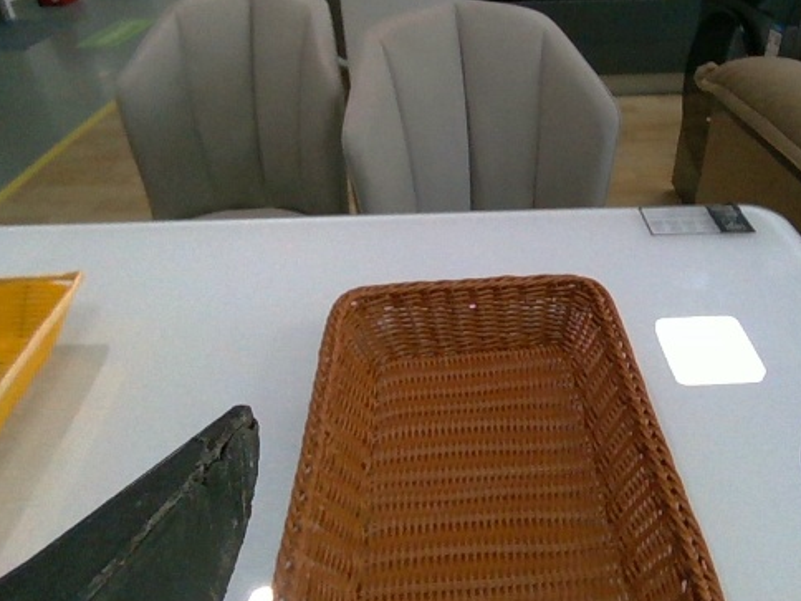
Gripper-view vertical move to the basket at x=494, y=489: Down.
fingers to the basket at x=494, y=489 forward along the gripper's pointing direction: 10.4 inches.
